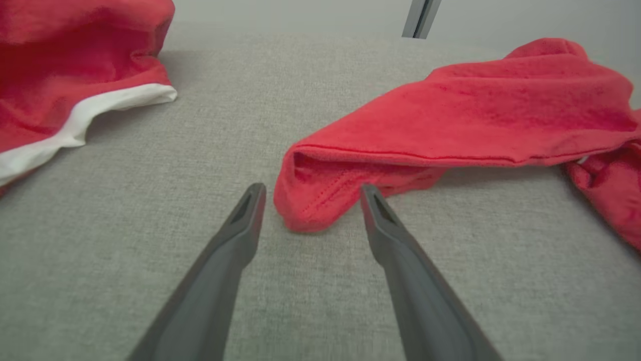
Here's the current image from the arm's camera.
pixel (x=368, y=160) camera range - 12cm
pixel (x=233, y=242) distance from lens - 7cm
pixel (x=587, y=275) z distance from camera - 13cm
depth to pixel (x=226, y=46) - 28cm
